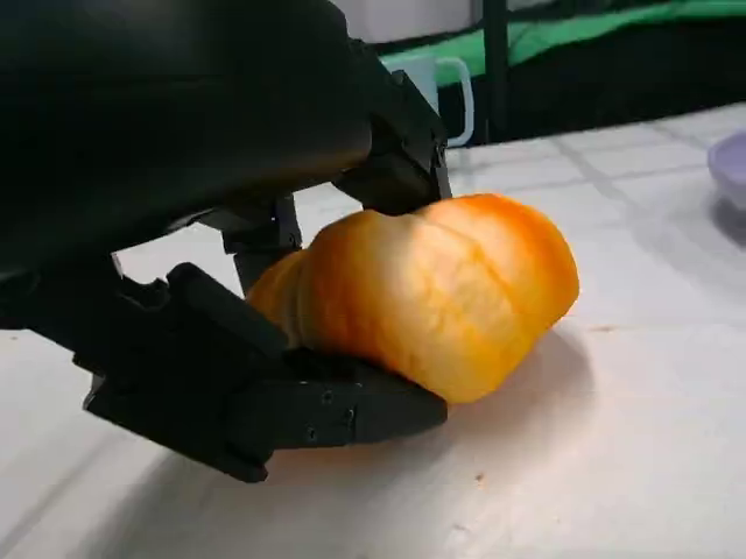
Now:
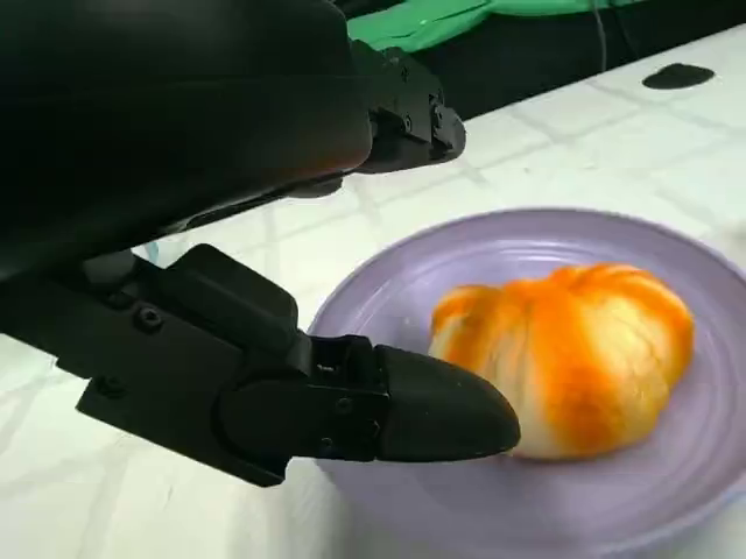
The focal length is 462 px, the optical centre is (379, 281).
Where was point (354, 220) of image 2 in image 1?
[670, 144]
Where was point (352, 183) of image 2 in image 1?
[650, 127]
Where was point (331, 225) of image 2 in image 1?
[641, 146]
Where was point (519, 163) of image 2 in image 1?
out of view
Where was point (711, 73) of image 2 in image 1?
out of view
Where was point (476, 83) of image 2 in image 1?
out of view
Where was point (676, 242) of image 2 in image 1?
out of view
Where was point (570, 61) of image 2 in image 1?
out of view
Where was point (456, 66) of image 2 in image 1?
out of view
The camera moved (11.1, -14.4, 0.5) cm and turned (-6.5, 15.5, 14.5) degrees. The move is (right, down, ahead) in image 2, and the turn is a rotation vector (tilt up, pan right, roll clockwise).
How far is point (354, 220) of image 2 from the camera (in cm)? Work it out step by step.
Same point in image 1: (670, 144)
Lens distortion: small
Corrected for the turn = (670, 144) rotated by (6.5, -15.5, -14.5) degrees = (483, 54)
Parallax in y = 54 − 220 = -166 px
Pixels from centre = 54 − 281 = -227 px
Depth = (focal length × move down − pixels from centre × move ahead) ÷ parallax = (462 × (-14.4) − (-227) × 0.5) ÷ (-166) = (-6652.8 − (-113.5)) ÷ (-166) = -6539.3 ÷ (-166) = 39.4 cm
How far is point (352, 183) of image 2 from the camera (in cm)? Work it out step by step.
Same point in image 1: (650, 127)
Lens distortion: small
Corrected for the turn = (650, 127) rotated by (6.5, -15.5, -14.5) degrees = (463, 40)
Parallax in y = 40 − 183 = -143 px
Pixels from centre = 40 − 281 = -241 px
Depth = (focal length × move down − pixels from centre × move ahead) ÷ parallax = (462 × (-14.4) − (-241) × 0.5) ÷ (-143) = (-6652.8 − (-120.5)) ÷ (-143) = -6532.3 ÷ (-143) = 45.7 cm
